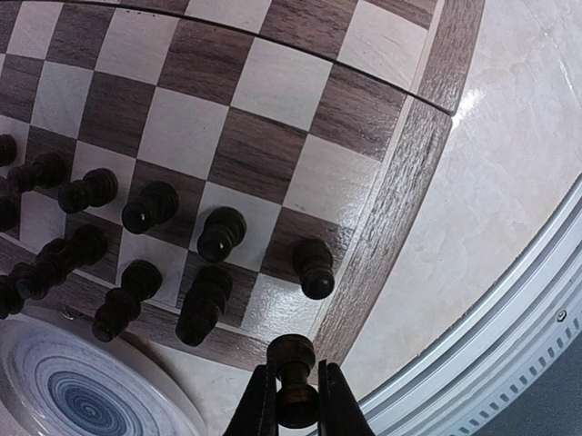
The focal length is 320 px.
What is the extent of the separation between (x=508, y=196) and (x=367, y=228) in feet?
0.315

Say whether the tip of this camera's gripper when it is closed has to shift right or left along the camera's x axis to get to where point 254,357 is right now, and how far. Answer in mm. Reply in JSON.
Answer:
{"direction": "left", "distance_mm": 19}

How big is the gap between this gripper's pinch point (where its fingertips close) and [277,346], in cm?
1.2

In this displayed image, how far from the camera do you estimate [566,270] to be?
16.8 cm

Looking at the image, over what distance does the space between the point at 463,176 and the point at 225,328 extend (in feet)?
0.452

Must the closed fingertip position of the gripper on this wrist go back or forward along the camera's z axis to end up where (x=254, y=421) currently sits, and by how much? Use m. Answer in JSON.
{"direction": "back", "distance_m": 0.033}

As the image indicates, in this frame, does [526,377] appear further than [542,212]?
Yes

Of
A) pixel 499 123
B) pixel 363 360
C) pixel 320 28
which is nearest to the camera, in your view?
pixel 320 28

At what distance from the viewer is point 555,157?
14.7cm

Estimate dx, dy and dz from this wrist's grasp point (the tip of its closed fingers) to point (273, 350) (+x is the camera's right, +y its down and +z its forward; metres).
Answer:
(-0.007, -0.009, 0.003)

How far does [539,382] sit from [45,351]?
15.24 inches

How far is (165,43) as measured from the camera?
103mm

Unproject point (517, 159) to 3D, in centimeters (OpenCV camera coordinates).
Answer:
(12.6, -3.3, 14.7)

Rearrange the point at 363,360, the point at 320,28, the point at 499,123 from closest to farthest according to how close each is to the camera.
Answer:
the point at 320,28, the point at 499,123, the point at 363,360

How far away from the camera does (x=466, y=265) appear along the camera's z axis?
0.530 feet

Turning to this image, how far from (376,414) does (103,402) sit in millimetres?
190

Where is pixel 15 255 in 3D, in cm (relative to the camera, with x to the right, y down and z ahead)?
(-14.5, 2.0, 12.4)

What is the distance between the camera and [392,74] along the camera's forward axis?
0.362ft

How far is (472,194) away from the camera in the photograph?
0.151 metres

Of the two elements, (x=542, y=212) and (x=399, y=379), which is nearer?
(x=542, y=212)

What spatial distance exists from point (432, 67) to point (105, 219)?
0.149 meters

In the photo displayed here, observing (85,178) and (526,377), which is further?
(526,377)

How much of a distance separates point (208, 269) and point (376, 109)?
91 millimetres

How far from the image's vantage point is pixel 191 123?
0.370 ft

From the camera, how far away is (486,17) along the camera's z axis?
0.410ft

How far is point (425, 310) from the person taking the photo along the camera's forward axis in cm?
16.8

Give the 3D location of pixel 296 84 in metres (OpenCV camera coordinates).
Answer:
(0.002, -0.049, 0.111)
